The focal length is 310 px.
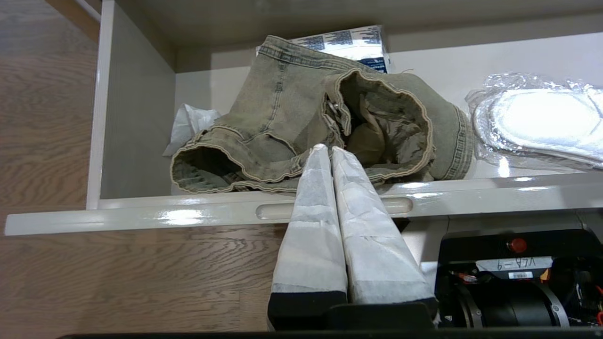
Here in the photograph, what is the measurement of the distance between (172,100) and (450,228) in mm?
537

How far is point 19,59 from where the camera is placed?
3.313ft

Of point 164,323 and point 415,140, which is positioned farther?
point 164,323

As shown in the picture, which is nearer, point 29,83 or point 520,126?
point 520,126

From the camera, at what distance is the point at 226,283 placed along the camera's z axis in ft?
2.712

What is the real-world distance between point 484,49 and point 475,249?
34.6cm

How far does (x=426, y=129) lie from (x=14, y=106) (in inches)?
50.41

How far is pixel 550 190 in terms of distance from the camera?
0.268 meters

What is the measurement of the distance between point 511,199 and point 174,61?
1.655 feet

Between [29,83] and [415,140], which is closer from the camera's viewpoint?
[415,140]

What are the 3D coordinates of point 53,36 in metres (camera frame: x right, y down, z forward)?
(-0.830, -0.459, 1.015)

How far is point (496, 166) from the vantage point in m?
0.445

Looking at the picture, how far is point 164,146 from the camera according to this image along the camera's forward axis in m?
0.465

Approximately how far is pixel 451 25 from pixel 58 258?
1.140m

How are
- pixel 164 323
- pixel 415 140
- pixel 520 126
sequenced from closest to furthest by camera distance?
pixel 415 140, pixel 520 126, pixel 164 323

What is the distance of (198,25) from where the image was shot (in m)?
0.457

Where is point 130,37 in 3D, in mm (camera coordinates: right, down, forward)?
(-219, -173, 387)

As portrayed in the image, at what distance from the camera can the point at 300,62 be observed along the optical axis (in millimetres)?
443

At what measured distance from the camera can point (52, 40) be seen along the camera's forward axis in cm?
101.1

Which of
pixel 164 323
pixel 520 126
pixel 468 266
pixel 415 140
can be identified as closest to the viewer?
pixel 415 140

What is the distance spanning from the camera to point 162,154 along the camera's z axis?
1.489 ft

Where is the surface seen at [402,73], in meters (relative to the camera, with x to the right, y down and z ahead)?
(0.122, -0.121, 0.372)

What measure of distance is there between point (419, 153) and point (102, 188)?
0.340 metres
